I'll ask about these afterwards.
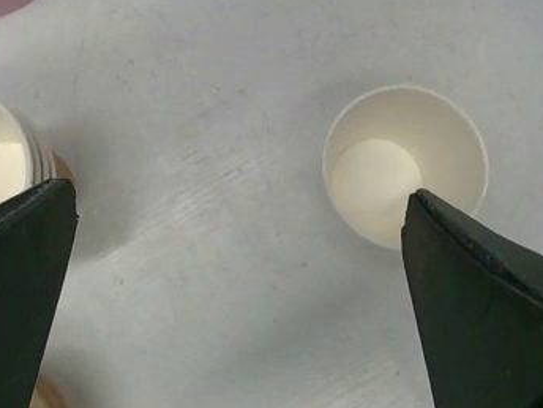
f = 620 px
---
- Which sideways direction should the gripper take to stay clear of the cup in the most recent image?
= left
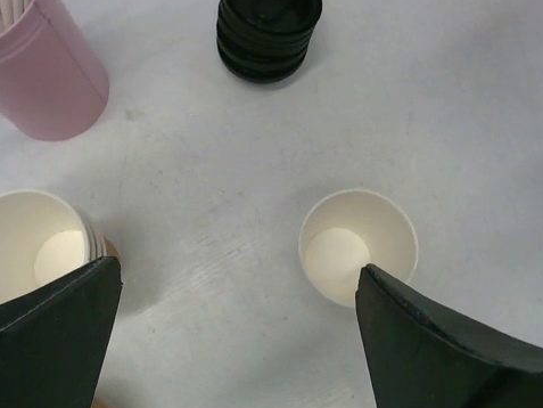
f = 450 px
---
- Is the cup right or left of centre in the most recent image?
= right
